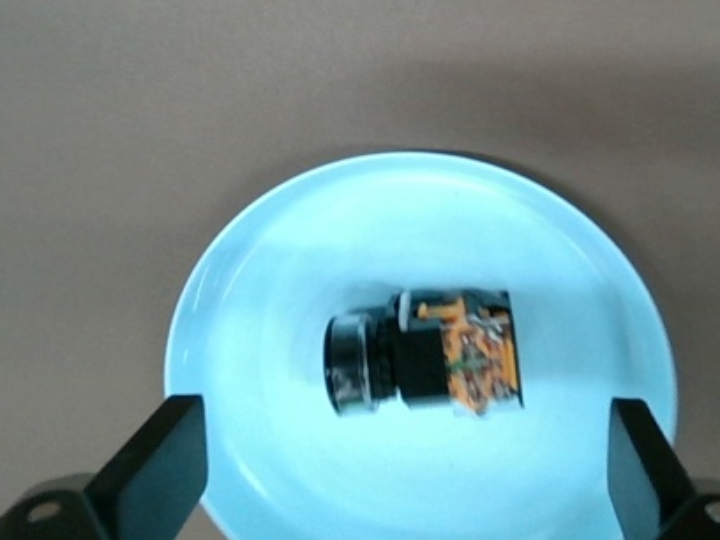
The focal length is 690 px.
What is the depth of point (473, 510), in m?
0.270
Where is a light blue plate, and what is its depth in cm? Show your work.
Pixel: (431, 500)
Endpoints: (166, 373), (673, 373)
Span in pixels = 673 - 166 = 507 px
True span ≈ 18.5 cm
Distance from the camera = focal length × true span / span in pixels = 690 × 18.5 / 507 = 25.2 cm
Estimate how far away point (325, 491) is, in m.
0.274
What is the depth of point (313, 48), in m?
0.247
